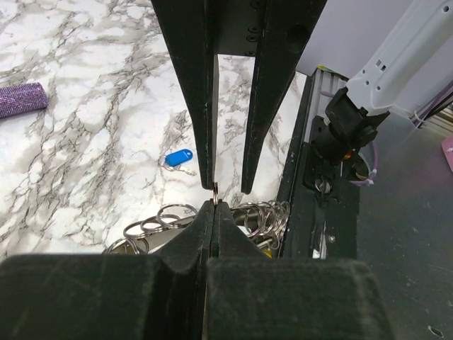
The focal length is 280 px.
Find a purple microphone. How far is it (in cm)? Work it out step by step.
Pixel: (24, 98)
Edge pixels: (20, 85), (24, 112)
Apparent size = sqrt((24 - 20)**2 + (112 - 85)**2) = 27 px
Actual size ~ 3.7 cm
Depth = focal length * actual size / apparent size = 280 * 3.7 / 27 = 38.4 cm
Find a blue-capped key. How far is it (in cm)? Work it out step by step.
Pixel: (185, 155)
Edge pixels: (166, 162), (191, 152)
Apparent size = sqrt((191 - 166)**2 + (162 - 152)**2) = 27 px
Actual size ~ 4.5 cm
Depth = focal length * actual size / apparent size = 280 * 4.5 / 27 = 46.7 cm
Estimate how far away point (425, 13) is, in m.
0.316
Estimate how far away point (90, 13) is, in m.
0.583
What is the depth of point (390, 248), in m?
0.473
